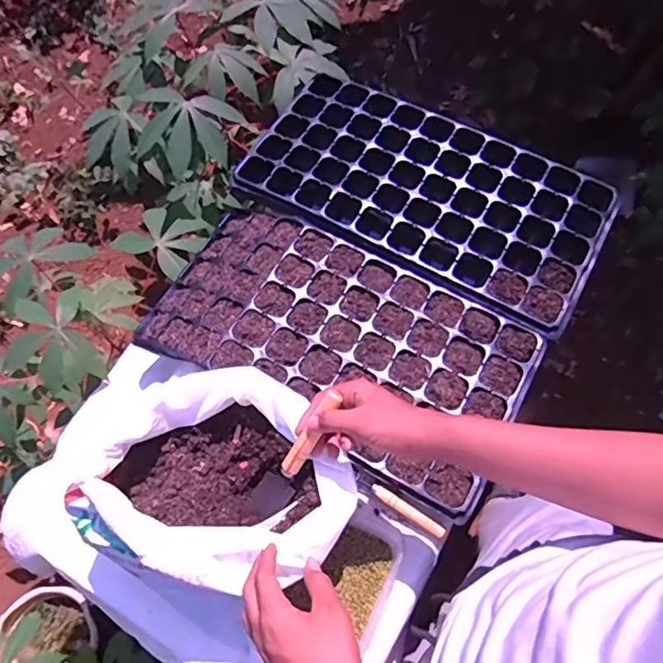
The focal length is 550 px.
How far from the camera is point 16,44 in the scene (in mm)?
1873

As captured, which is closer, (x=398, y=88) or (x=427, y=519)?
(x=427, y=519)

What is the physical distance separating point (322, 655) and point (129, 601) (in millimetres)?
320

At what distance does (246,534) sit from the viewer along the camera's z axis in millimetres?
529

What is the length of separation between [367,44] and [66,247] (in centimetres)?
143.3

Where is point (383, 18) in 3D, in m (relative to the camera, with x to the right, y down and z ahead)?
(0.192, -1.145, 1.999)

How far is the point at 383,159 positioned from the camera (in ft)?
2.804

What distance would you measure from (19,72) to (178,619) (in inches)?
75.35

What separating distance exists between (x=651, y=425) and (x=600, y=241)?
983 mm

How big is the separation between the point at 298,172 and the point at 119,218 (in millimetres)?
981

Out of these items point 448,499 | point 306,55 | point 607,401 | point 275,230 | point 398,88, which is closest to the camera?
point 448,499

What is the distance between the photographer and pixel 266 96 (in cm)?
105.3

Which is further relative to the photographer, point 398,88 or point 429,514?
point 398,88

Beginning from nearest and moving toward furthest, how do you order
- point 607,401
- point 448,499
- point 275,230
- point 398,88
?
point 448,499, point 275,230, point 607,401, point 398,88

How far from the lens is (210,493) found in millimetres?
564

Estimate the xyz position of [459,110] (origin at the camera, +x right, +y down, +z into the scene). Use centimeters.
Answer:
(44.4, -76.6, 189.0)

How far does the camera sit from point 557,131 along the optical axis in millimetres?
1745

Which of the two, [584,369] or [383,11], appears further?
[383,11]

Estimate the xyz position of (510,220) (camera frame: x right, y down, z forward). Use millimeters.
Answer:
(262, -162, 797)

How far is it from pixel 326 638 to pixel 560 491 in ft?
0.733

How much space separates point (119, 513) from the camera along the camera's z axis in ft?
1.665

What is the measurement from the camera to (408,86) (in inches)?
74.60

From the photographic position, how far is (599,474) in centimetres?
43.8
